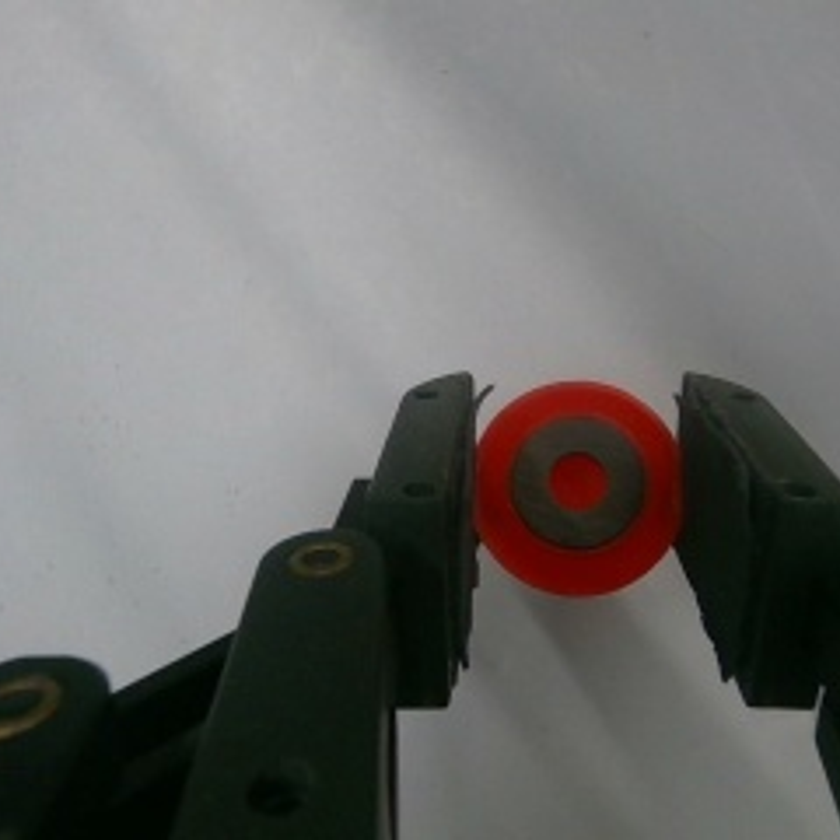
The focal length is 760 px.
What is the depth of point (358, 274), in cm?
15.0
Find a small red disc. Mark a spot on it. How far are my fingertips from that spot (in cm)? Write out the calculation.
Where the fingertips would meet: at (576, 464), depth ≈ 11.2 cm
Small red disc: at (575, 449), depth ≈ 9.5 cm
Forward = object depth - fingertip depth = 9.5 - 11.2 = -1.7 cm
Right of the fingertips ≈ -0.1 cm
Down from the fingertips ≈ -0.3 cm
Total distance = sqrt(forward^2 + right^2 + down^2) = sqrt((-1.7)^2 + (-0.1)^2 + (-0.3)^2) = 1.7 cm
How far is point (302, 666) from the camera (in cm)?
5.6
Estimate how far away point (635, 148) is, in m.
0.158
